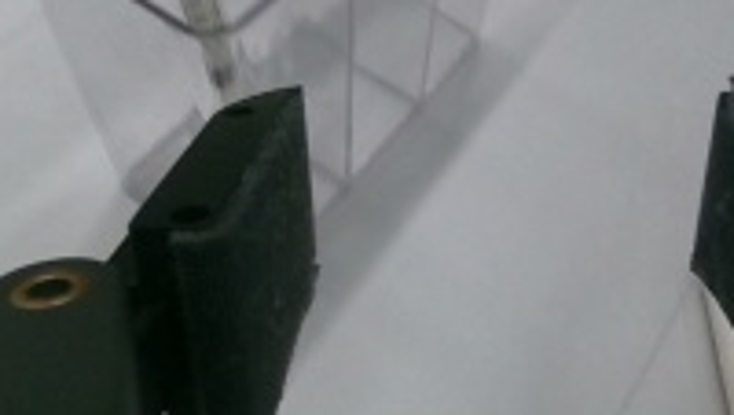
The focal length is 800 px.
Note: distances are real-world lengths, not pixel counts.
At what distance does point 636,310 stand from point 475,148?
76 millimetres

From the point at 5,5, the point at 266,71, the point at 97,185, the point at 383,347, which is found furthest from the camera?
the point at 5,5

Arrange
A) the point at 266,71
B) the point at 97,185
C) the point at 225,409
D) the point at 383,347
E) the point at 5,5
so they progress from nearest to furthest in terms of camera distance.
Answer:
the point at 225,409 → the point at 266,71 → the point at 383,347 → the point at 97,185 → the point at 5,5

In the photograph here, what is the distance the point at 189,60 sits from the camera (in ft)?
0.536

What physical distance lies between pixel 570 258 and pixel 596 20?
0.108m

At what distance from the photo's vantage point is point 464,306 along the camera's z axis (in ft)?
0.776

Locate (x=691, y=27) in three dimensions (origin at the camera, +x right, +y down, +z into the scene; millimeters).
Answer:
(127, -70, 301)

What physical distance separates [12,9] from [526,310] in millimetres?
208

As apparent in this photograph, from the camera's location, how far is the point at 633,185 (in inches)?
10.26

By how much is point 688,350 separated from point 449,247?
3.10 inches

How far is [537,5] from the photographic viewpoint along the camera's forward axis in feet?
1.000

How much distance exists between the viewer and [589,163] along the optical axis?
265 mm

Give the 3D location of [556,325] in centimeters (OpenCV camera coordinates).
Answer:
(5.7, 3.5, 23.3)

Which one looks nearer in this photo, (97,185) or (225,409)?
(225,409)

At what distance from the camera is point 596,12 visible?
30.4cm

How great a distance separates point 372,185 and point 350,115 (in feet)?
0.126

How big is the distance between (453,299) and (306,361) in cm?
4.7

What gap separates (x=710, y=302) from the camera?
9.32 inches

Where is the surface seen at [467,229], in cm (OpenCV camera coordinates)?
(3.2, 0.7, 25.1)

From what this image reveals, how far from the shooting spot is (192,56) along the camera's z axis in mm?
162

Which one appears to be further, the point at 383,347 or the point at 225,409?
the point at 383,347

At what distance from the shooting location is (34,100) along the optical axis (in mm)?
275

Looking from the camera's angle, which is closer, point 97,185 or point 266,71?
point 266,71
